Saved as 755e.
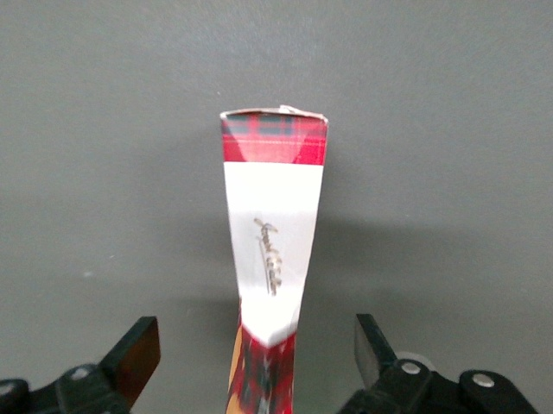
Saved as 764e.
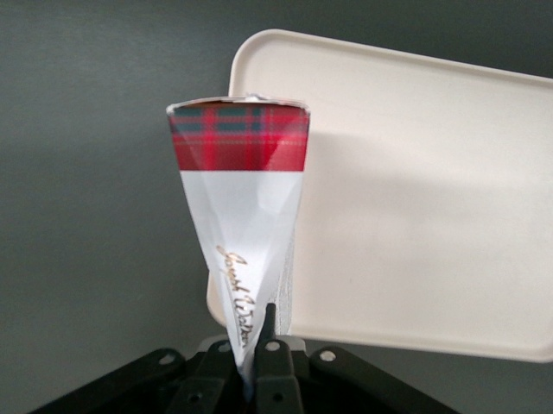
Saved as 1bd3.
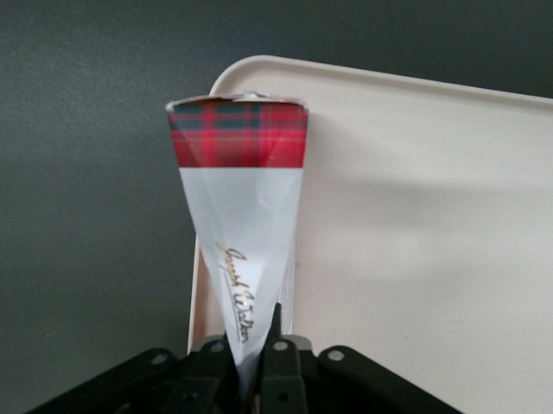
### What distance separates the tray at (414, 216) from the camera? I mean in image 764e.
Roughly 12.1 inches.

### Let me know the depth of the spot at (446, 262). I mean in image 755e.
Roughly 9.6 inches.

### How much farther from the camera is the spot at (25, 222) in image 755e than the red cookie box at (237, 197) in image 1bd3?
5.1 inches.

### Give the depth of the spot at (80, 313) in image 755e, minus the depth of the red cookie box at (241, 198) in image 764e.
5.8 inches.

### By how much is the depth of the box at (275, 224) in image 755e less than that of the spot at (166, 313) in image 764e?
7.6 inches.

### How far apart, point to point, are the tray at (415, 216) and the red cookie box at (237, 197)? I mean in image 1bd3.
Roughly 6.1 inches.

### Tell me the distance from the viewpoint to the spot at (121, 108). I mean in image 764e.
Roughly 10.8 inches.

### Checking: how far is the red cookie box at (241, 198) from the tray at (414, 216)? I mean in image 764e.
Roughly 9.4 inches.

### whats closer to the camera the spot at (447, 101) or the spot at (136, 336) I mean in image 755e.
The spot at (136, 336).

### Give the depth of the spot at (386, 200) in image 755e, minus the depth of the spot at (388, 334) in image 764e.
-4.1 inches.

